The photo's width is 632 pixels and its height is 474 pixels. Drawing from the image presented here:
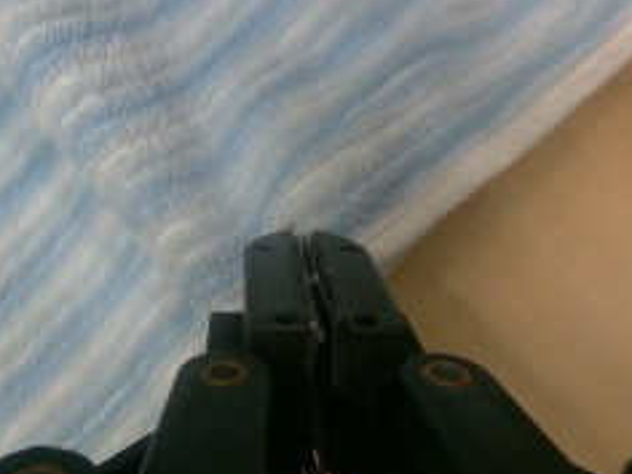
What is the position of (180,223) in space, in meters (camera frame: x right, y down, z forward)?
(-0.030, -0.003, 0.127)

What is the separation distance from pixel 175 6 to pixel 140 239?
5.7 centimetres

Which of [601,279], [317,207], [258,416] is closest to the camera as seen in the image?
[258,416]

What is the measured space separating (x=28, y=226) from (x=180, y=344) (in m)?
0.046

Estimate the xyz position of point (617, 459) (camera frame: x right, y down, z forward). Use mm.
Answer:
(70, 53, 145)

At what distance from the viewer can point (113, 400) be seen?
126 millimetres

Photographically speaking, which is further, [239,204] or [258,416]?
[239,204]

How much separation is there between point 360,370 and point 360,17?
0.289 feet

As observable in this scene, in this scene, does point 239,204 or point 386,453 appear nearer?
point 386,453

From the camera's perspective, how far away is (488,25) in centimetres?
13.4

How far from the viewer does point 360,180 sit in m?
0.126

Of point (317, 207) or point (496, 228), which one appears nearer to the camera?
point (317, 207)

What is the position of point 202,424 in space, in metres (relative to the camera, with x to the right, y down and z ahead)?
(-0.012, 0.020, 0.060)

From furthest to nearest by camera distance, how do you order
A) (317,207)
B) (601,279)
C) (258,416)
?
(601,279), (317,207), (258,416)

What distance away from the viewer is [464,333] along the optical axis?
14.7 cm

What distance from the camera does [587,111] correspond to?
15.6 centimetres

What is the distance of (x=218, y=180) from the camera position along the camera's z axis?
0.428ft

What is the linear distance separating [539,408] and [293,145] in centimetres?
8.6

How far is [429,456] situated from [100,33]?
0.386ft

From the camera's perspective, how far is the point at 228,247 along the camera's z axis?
12.6cm

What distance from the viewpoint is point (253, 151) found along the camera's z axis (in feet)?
0.428

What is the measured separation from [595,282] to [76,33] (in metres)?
0.137

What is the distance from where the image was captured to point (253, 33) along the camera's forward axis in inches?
5.35
